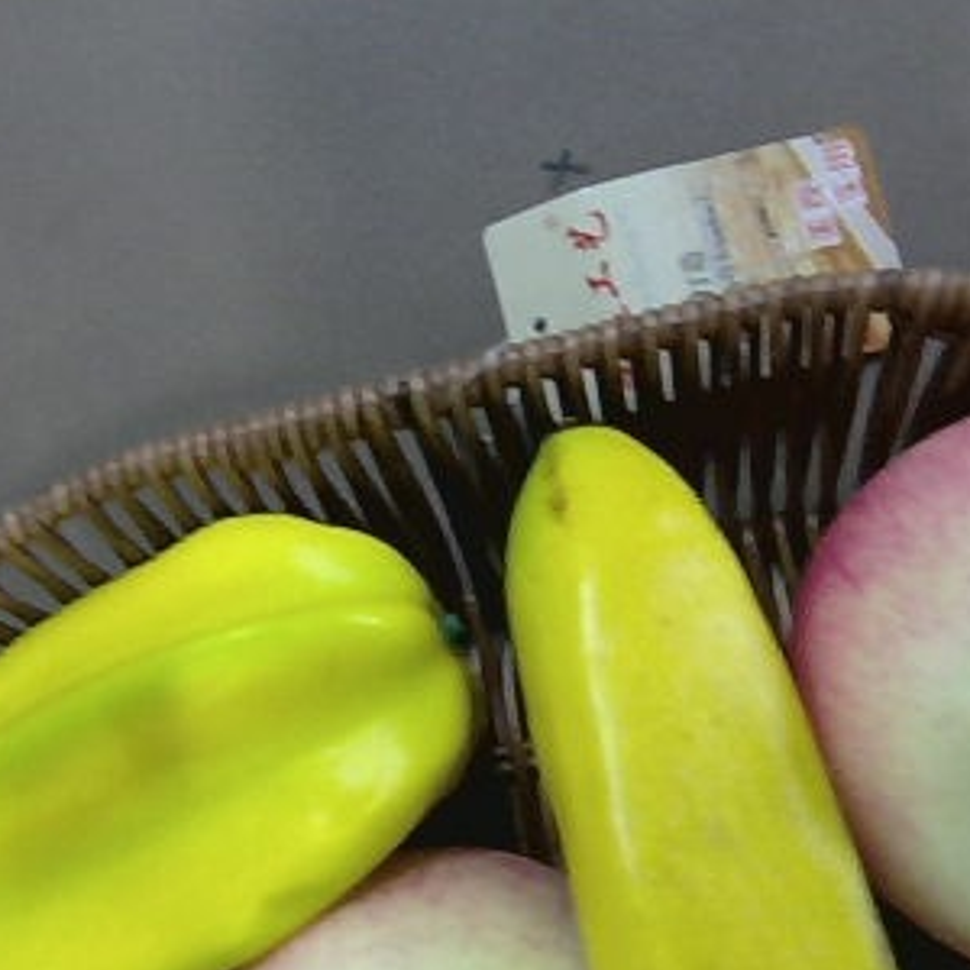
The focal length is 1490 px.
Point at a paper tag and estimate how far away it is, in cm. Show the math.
Location: (787, 208)
Edges: (496, 281), (881, 194)
Span in the image = √((881 − 496)² + (281 − 194)²) = 395 px
Actual span ≈ 7.2 cm
Depth = focal length × actual span / span in the image = 1490 × 7.2 / 395 = 27.2 cm
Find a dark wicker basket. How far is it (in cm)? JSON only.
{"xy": [780, 392], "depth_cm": 24.5}
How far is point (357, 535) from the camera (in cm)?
24.5
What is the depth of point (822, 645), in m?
0.205
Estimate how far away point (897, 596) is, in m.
0.200
